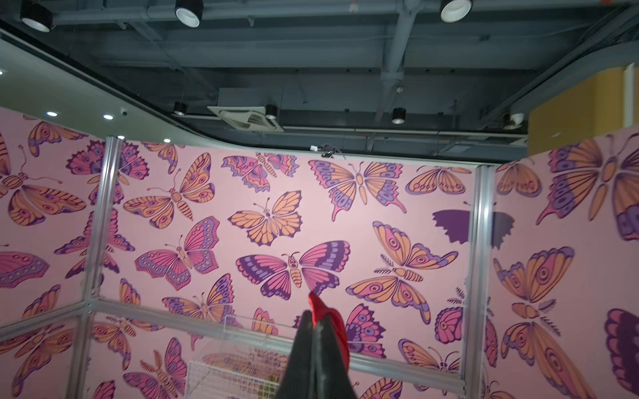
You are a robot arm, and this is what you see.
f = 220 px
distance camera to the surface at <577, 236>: 0.361 m
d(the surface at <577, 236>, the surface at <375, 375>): 0.547 m
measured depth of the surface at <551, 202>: 0.415 m
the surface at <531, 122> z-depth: 2.169 m
